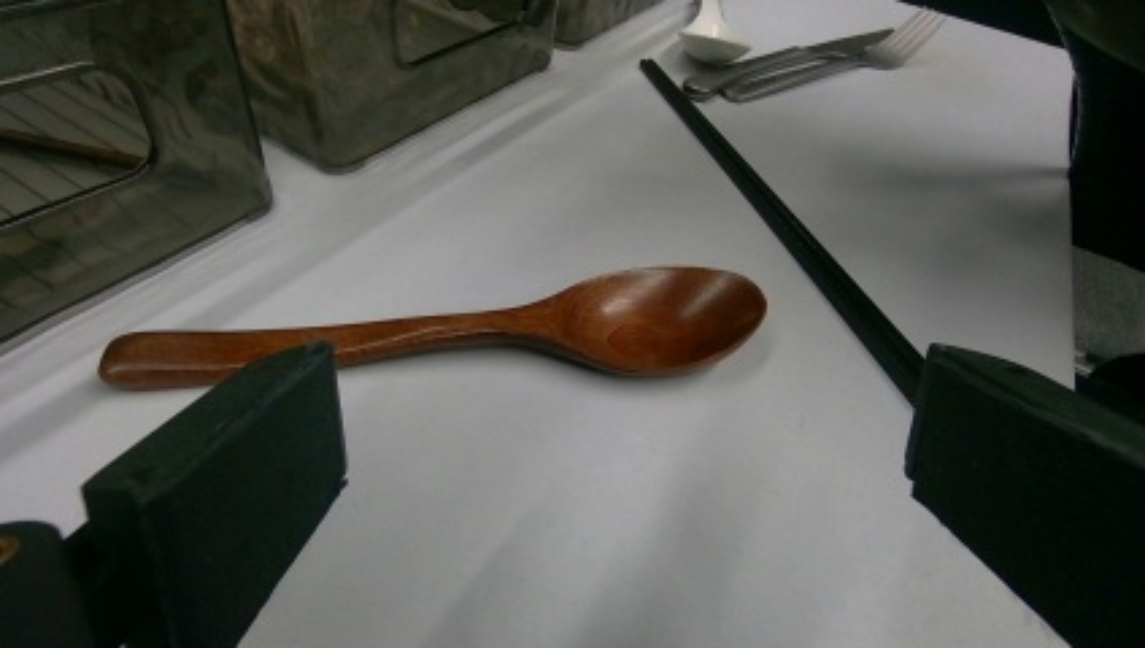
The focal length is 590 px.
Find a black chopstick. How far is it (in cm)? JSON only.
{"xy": [784, 214], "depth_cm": 24.4}
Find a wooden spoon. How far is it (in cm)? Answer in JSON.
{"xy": [446, 328], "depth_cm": 16.8}
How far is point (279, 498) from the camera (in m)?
0.070
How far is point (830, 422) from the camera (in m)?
0.177
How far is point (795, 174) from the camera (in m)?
0.273
